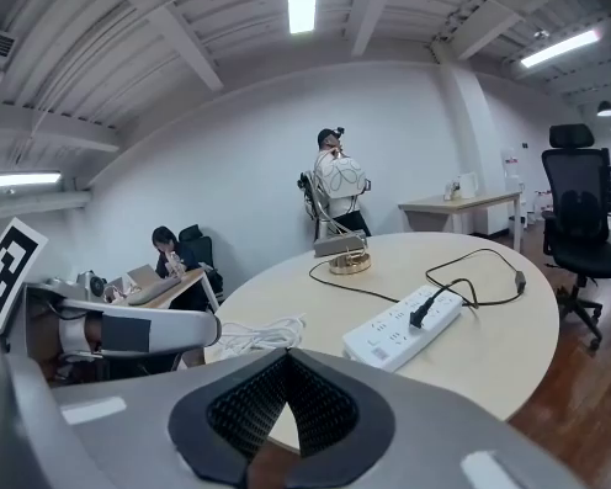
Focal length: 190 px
### How much is the distance from pixel column 226, row 131 to pixel column 218, row 386? Answer in meters.
2.47 m.

### Estimate the camera's range to pixel column 265, row 368. Answer in meters.
0.08 m.

### Out of pixel column 218, row 386 and pixel column 164, row 234, which is closer in?
Pixel column 218, row 386.

### So how far away from us is pixel column 416, row 157 in this picture? Answer in meters.
1.96 m.

